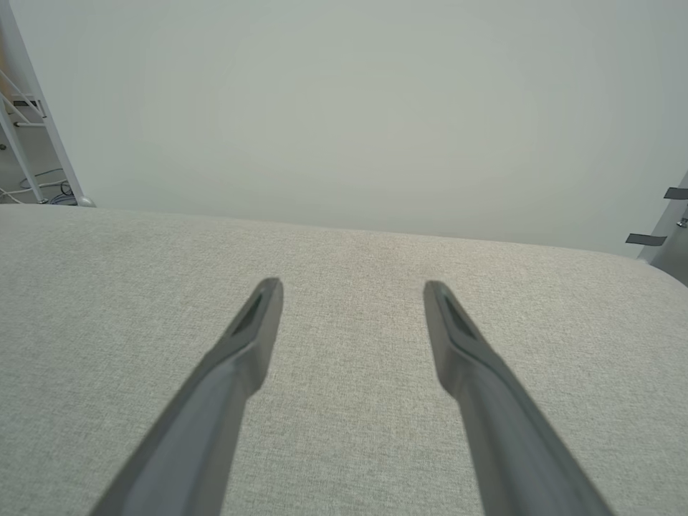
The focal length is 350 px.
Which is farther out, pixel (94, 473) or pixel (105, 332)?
pixel (105, 332)
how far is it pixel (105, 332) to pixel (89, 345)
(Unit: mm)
15 millimeters
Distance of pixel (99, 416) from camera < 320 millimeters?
yes
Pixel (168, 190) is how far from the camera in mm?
741 millimeters
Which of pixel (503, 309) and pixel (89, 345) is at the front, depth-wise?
pixel (89, 345)
